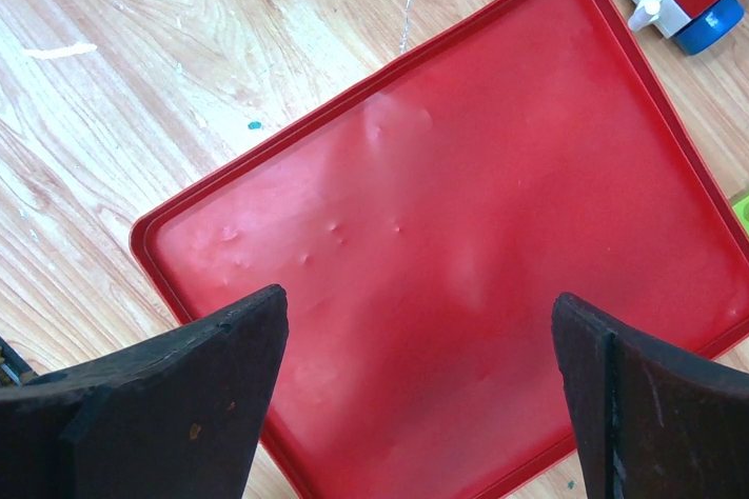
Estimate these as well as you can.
Hand placement for shoving the toy toward the gripper: right or left side of it, from the camera's view?
Answer: right
Does a leftward nudge carry the red tray at pixel <492, 183> away from the centre or toward the centre of the image?
Answer: toward the centre
For someone behind the camera facing the same way, is the toy on their left-hand side?
Answer: no
